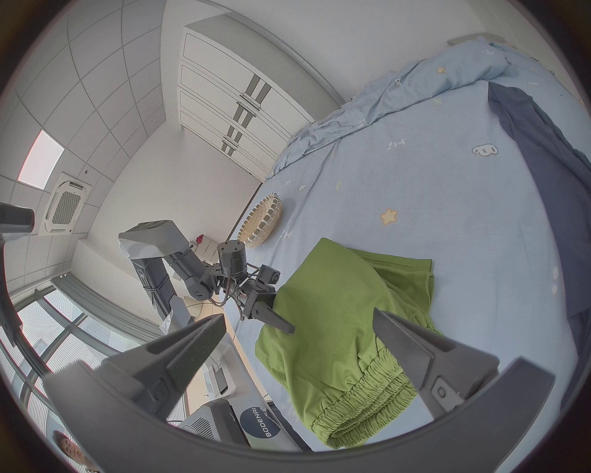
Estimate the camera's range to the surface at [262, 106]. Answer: Around 120.3 cm.
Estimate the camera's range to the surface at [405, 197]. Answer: Around 26.2 cm.
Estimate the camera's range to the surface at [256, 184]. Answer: Around 370.6 cm.
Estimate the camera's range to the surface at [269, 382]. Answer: Around 26.3 cm.
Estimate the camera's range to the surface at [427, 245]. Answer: Around 19.5 cm.
